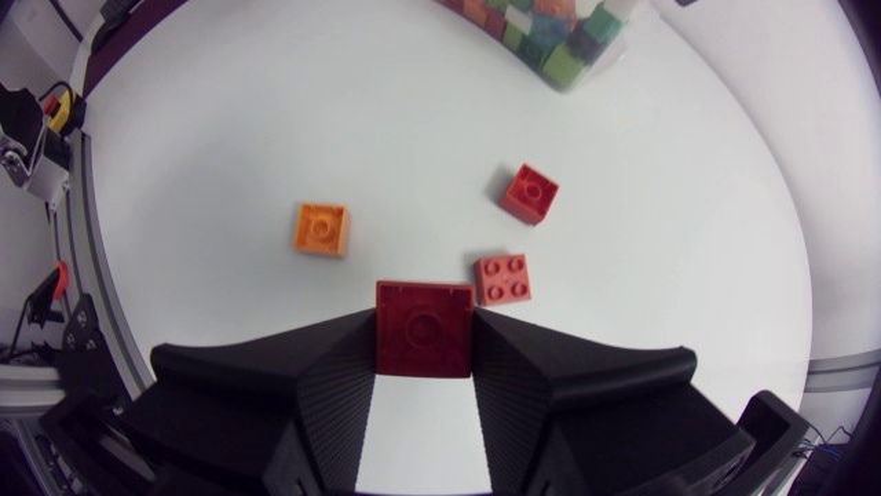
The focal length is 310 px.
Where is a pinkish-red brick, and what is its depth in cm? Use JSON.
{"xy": [503, 277], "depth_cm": 19.6}
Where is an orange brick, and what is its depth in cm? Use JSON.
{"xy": [321, 229], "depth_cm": 20.2}
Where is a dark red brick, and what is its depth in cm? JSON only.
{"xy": [423, 328], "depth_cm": 10.0}
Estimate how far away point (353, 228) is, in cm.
21.8
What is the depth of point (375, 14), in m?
0.28
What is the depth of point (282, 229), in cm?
21.4
